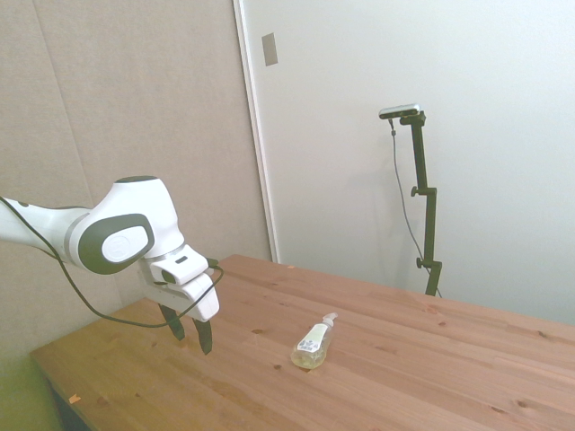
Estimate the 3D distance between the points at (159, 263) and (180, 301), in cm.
8.4
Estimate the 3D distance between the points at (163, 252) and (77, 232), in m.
0.134
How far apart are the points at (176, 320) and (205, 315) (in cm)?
15.4
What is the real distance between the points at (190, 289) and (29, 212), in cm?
26.7
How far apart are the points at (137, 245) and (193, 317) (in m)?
0.180
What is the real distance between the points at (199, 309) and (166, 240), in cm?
13.0
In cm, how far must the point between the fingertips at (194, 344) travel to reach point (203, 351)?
4.8
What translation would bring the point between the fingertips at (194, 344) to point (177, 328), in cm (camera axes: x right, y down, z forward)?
-3.8, -2.8, 1.4
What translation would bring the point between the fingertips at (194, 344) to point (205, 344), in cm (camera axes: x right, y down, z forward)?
3.2, -1.6, -4.4
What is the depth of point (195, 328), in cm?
65.2
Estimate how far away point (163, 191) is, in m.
0.593
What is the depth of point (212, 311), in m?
0.610
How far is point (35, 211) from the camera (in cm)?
54.5
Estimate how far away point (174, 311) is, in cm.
71.5
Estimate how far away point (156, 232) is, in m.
0.584
